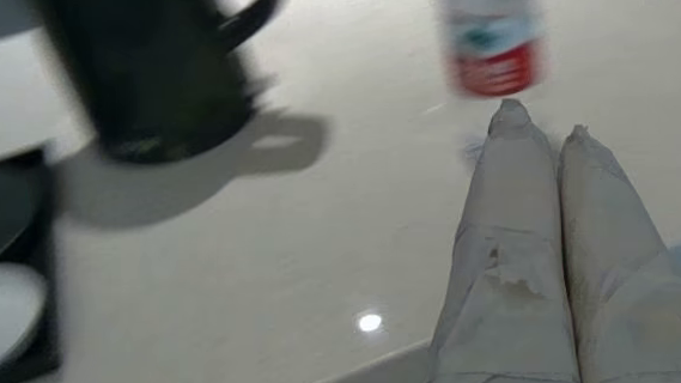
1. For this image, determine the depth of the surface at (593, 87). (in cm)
57.6 centimeters
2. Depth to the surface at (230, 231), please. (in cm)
53.8 centimeters
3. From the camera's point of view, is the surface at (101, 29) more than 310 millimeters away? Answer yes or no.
yes
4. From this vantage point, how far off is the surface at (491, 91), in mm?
493 millimeters
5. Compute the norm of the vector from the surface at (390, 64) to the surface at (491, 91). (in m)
0.180 meters
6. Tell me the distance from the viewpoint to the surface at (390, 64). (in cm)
65.9 centimeters
